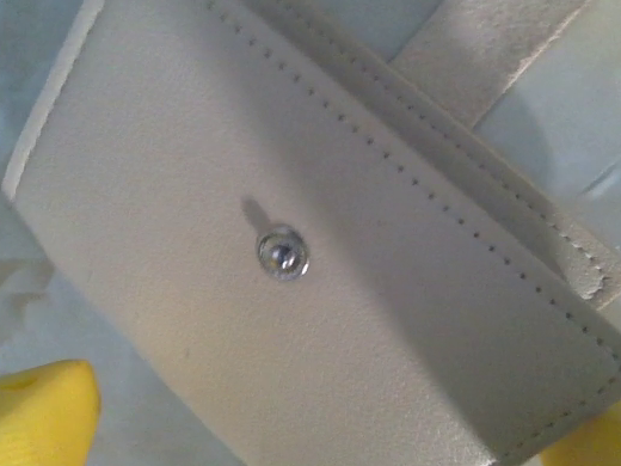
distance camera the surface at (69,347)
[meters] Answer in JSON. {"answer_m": 0.124}
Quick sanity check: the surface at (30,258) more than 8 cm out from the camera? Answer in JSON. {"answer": true}
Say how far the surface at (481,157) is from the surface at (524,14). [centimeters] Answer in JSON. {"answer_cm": 3.4}
